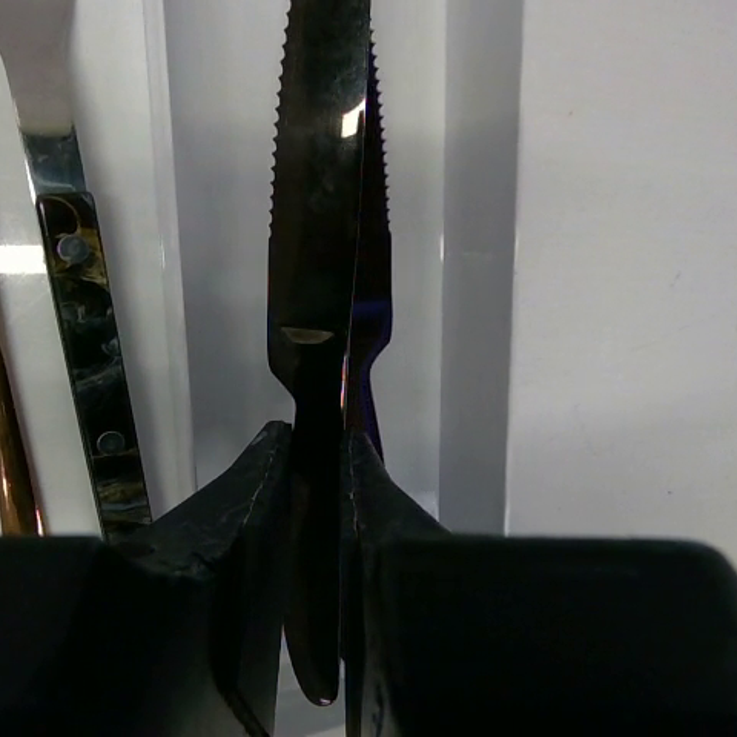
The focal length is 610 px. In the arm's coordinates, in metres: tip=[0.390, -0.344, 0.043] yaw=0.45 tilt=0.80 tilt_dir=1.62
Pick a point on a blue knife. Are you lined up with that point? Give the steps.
Blue knife: at (375, 353)
Spot straight below the gripper: (316, 441)
Gap right in the image ≈ 0.016 m
Gap up in the image ≈ 0.021 m
Image right, in the arm's axes = (cos(yaw), sin(yaw)) = (cos(0.45), sin(0.45)) = (0.900, 0.435)
Image up, in the arm's axes = (-sin(yaw), cos(yaw)) = (-0.435, 0.900)
Move = gap right · image right + gap up · image up = 0.016 · (0.900, 0.435) + 0.021 · (-0.435, 0.900) = (0.005, 0.026) m
Goal = tip + move = (0.390, -0.344) + (0.005, 0.026) = (0.395, -0.318) m
Distance to move = √(0.005² + 0.026²) = 0.026 m
Lined up (within 0.02 m)? 0.026 ≥ 0.02, so no
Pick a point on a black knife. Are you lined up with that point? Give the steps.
Black knife: at (315, 260)
Spot straight below the gripper: (316, 441)
Gap right in the image ≈ -0.003 m
Gap up in the image ≈ 0.044 m
Image right, in the arm's axes = (cos(yaw), sin(yaw)) = (cos(0.45), sin(0.45)) = (0.900, 0.435)
Image up, in the arm's axes = (-sin(yaw), cos(yaw)) = (-0.435, 0.900)
Move = gap right · image right + gap up · image up = -0.003 · (0.900, 0.435) + 0.044 · (-0.435, 0.900) = (-0.022, 0.038) m
Goal = tip + move = (0.390, -0.344) + (-0.022, 0.038) = (0.368, -0.306) m
Distance to move = √((-0.022)² + 0.038²) = 0.044 m
Lined up (within 0.02 m)? 0.044 ≥ 0.02, so no
